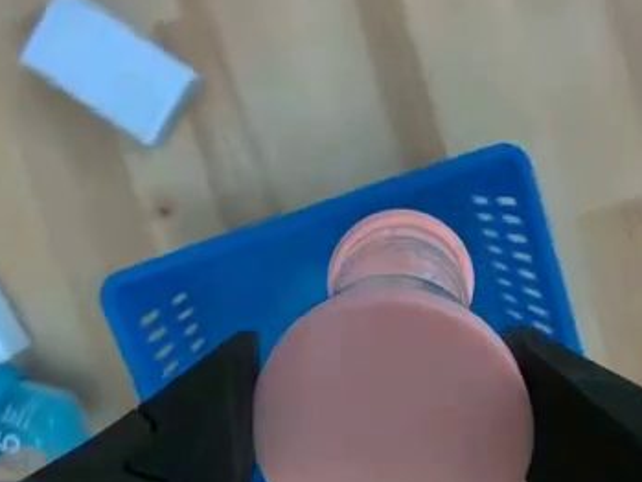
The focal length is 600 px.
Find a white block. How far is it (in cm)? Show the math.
Location: (109, 68)
Opposite edges: (40, 21), (178, 113)
Apparent span = √((178 − 40)² + (113 − 21)²) = 166 px
Actual span ≈ 6.3 cm
Depth = focal length × actual span / apparent span = 600 × 6.3 / 166 = 22.8 cm
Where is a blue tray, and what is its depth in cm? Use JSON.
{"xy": [240, 282], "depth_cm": 26.1}
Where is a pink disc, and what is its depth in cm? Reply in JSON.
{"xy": [390, 394], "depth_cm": 8.9}
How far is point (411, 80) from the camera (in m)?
0.247
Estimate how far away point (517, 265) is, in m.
0.220
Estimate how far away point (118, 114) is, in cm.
23.8
